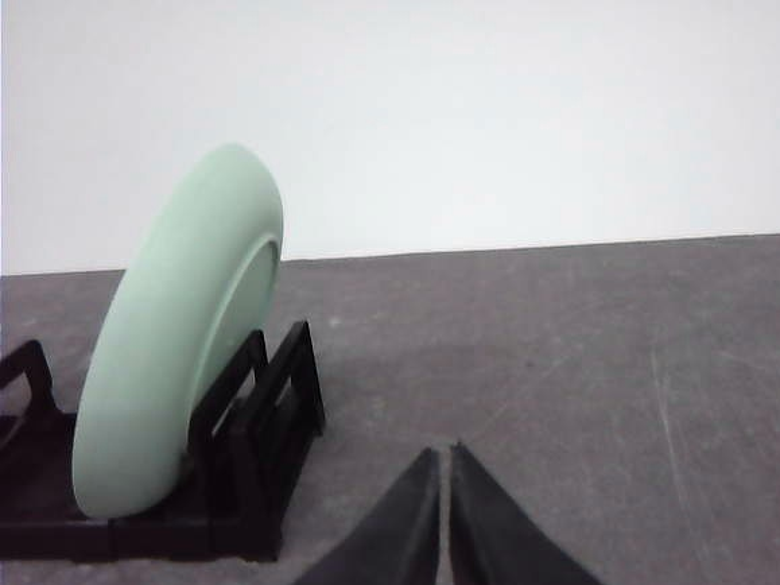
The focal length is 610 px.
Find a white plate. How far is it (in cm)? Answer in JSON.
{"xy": [196, 289], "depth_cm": 24.9}
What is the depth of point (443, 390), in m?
0.45
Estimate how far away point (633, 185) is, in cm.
70.9
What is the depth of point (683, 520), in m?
0.32
